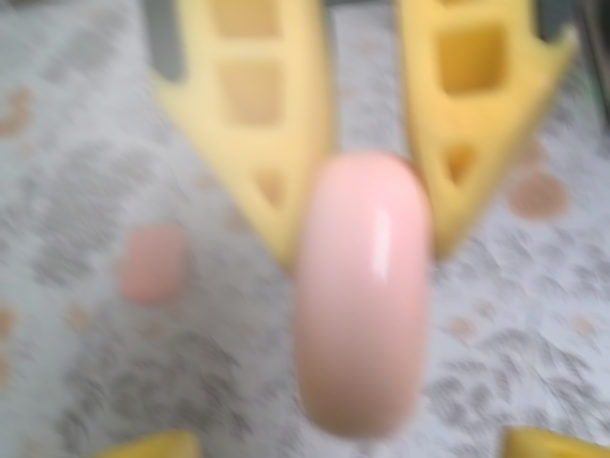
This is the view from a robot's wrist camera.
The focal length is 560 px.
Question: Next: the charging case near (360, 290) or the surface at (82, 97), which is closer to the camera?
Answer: the charging case near (360, 290)

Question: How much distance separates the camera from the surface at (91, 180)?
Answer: 49.0 cm

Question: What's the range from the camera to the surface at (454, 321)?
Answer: 32.5 cm

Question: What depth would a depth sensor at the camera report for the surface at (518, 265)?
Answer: 33.5 cm

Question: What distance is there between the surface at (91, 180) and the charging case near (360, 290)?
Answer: 45.8 cm

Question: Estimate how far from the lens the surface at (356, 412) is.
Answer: 7.9 cm

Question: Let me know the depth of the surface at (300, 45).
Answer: 8.6 cm

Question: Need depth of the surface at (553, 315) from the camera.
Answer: 31.0 cm

